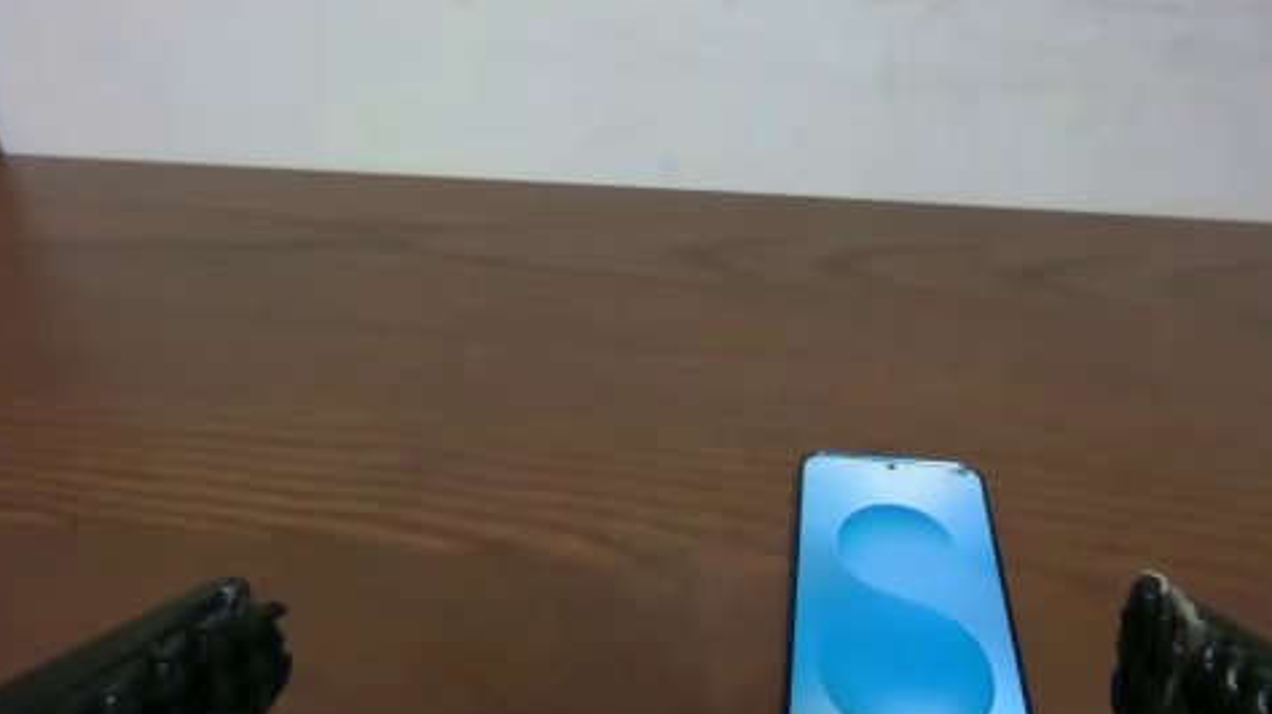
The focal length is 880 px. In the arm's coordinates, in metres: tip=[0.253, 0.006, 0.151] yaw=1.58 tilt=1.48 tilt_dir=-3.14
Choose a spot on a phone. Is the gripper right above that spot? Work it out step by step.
Phone: at (905, 691)
Going straight down, the gripper lands: below the picture
Gap right in the picture ≈ 0.067 m
Gap up in the picture ≈ 0.109 m
Picture right, in the arm's axes = (cos(yaw), sin(yaw)) = (cos(1.58), sin(1.58)) = (-0.009, 1.000)
Picture up, in the arm's axes = (-sin(yaw), cos(yaw)) = (-1.000, -0.009)
Move = gap right * picture right + gap up * picture up = 0.067 * (-0.009, 1.000) + 0.109 * (-1.000, -0.009) = (-0.110, 0.066) m
New position = tip + move = (0.253, 0.006) + (-0.110, 0.066) = (0.143, 0.072) m
Distance to move = sqrt((-0.110)^2 + 0.066^2) = 0.128 m
Lined up (within 0.02 m)? 0.128 >= 0.02, so no
